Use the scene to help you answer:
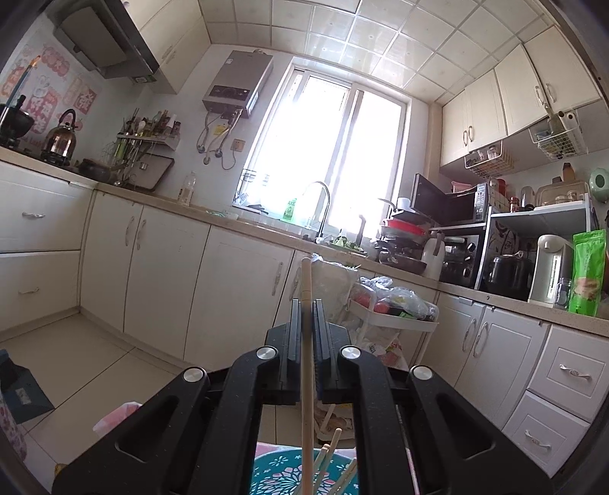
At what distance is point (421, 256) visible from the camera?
48.64 inches

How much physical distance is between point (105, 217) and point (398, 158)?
6.669ft

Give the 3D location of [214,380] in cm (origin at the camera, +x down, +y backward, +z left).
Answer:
(4.6, -6.8, 3.1)

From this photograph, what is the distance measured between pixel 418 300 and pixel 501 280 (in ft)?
1.754

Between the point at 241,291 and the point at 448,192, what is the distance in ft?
5.422

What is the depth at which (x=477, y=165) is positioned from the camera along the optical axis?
1132 millimetres

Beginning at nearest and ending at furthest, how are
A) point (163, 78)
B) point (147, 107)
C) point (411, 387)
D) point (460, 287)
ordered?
point (411, 387) < point (460, 287) < point (163, 78) < point (147, 107)

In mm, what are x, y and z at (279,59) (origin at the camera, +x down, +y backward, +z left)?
(-1584, -1500, 194)

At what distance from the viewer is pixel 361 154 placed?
1.679 meters

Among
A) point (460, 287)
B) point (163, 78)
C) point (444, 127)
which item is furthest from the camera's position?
point (444, 127)

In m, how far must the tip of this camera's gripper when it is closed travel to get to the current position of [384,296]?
0.699

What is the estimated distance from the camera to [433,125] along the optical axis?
155.1 centimetres

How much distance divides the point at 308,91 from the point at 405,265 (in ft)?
5.180

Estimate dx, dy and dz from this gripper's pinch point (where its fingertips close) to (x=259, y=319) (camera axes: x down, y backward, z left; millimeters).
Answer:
(273, -833, 187)

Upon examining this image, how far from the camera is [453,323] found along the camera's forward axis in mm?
850

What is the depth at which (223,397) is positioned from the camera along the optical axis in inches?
2.21

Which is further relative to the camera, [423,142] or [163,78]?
[423,142]

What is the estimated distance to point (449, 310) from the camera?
90.8 cm

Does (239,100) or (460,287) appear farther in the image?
(239,100)

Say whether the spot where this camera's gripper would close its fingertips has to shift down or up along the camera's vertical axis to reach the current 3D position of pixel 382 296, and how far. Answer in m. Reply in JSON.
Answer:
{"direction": "down", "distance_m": 0.131}

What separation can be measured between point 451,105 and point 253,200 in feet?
5.935

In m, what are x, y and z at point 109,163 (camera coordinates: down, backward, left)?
(-0.607, -1.179, 1.395)

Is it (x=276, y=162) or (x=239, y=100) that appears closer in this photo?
(x=239, y=100)

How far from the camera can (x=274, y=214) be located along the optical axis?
5.122ft

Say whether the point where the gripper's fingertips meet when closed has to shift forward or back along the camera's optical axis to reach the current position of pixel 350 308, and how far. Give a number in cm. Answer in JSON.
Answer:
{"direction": "forward", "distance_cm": 70.7}

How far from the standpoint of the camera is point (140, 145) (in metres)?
1.251

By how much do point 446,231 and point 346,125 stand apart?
109.2 centimetres
